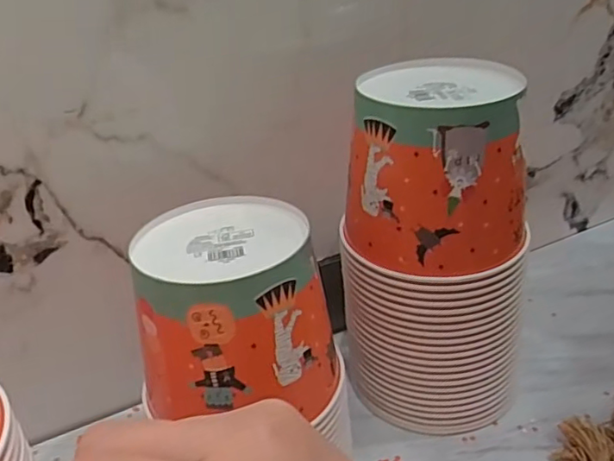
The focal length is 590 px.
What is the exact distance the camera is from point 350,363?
23.97 inches

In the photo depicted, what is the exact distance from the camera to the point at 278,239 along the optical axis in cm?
43.1

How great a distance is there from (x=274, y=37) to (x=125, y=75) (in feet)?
0.45

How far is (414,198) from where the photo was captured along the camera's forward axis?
1.444 ft

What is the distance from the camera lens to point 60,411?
569 millimetres

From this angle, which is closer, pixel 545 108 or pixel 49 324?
pixel 49 324

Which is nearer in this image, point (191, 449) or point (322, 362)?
point (191, 449)

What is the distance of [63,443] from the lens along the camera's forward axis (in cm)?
56.9

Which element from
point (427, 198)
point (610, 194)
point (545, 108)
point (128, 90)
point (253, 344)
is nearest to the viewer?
point (253, 344)

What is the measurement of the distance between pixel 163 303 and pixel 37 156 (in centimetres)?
18.7

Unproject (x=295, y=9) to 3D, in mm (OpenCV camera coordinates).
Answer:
(-10, -197, 527)

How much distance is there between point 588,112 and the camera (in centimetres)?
75.3

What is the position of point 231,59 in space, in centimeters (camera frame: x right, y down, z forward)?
(-6.6, -15.0, 51.6)

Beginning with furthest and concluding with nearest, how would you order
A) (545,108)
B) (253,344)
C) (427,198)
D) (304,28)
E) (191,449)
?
(545,108) → (304,28) → (427,198) → (253,344) → (191,449)

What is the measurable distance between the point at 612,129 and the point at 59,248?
69.8 centimetres

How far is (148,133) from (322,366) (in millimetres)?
245

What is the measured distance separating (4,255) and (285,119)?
272 millimetres

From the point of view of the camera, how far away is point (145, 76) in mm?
488

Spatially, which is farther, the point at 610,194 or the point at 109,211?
the point at 610,194

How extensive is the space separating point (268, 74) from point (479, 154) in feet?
0.71

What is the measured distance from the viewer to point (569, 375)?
59.9cm

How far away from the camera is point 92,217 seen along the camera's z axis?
0.51m

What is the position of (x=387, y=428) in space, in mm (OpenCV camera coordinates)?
(75, 185, 550)
